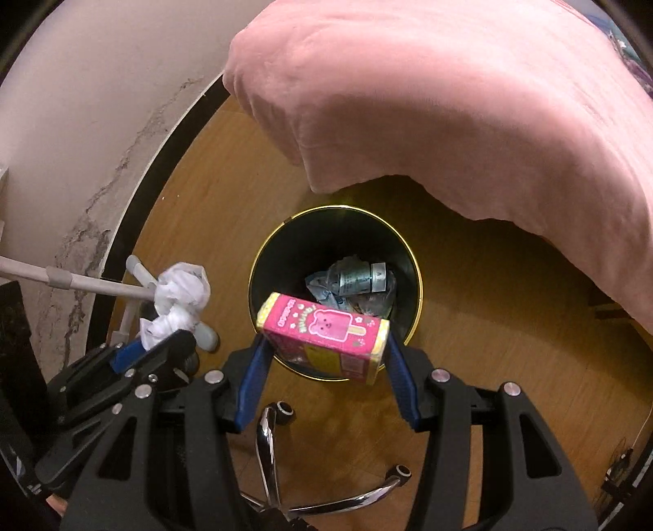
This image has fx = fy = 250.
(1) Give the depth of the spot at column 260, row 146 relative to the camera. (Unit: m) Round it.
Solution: 0.70 meters
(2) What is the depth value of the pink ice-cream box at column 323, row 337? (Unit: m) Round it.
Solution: 0.09 meters
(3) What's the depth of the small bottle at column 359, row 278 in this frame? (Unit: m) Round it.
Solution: 0.50 meters
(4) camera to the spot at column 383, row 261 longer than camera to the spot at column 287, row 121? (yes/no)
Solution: Yes
